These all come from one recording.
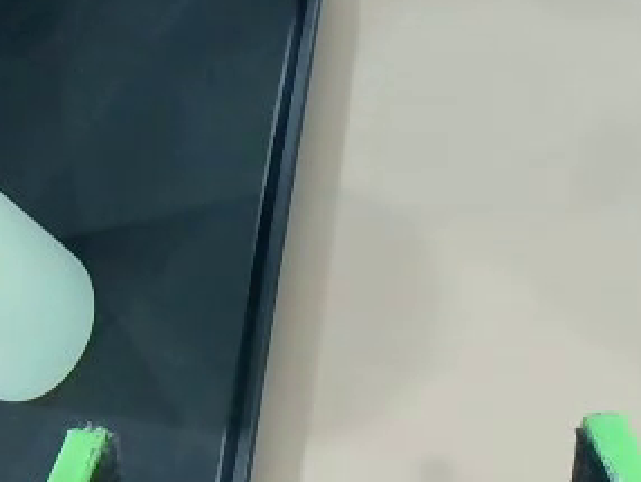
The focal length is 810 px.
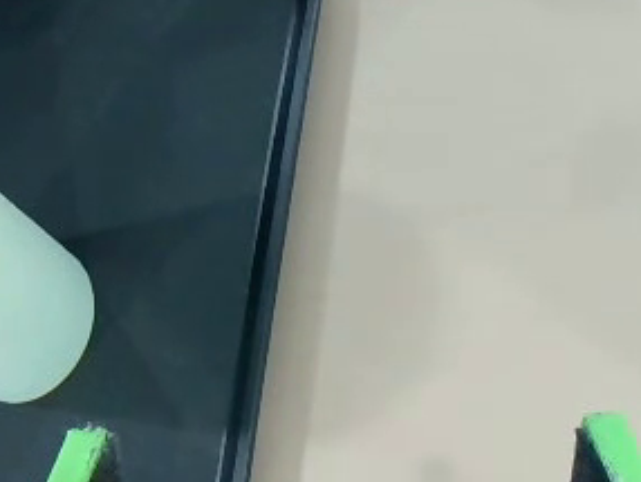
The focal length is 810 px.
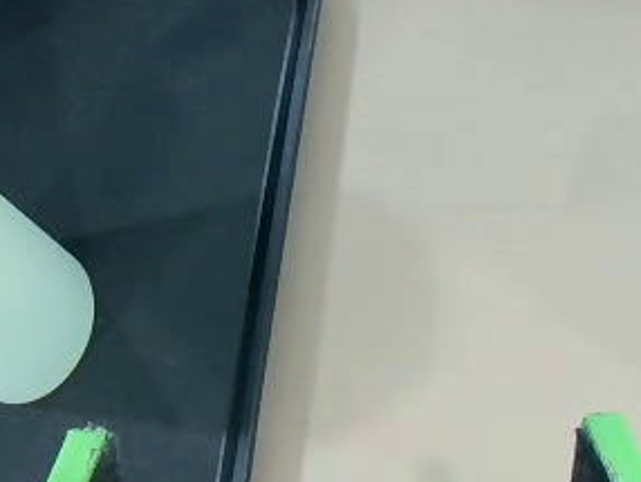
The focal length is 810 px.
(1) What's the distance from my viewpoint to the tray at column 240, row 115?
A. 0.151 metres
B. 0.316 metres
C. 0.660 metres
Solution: B
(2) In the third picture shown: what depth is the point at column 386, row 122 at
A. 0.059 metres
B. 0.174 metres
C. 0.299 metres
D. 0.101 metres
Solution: C
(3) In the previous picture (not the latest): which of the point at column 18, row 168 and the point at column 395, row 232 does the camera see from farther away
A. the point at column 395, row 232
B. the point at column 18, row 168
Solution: B
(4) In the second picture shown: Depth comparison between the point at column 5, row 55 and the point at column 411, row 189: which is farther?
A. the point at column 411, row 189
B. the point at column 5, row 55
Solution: B
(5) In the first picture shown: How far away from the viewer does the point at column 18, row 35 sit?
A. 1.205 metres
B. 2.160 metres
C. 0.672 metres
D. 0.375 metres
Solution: D
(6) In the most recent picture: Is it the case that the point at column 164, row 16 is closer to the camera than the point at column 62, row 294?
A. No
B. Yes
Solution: A
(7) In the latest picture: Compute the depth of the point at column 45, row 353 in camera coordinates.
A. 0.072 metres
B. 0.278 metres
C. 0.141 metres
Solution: B
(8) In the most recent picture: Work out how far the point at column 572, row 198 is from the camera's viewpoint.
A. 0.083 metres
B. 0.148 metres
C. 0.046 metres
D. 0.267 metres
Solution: D
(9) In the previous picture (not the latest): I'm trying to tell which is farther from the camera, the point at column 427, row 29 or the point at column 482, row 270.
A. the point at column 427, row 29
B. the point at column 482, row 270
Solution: A
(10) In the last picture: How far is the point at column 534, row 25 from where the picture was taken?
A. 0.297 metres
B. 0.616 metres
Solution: A
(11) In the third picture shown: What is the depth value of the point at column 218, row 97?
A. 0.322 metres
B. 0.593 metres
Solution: A
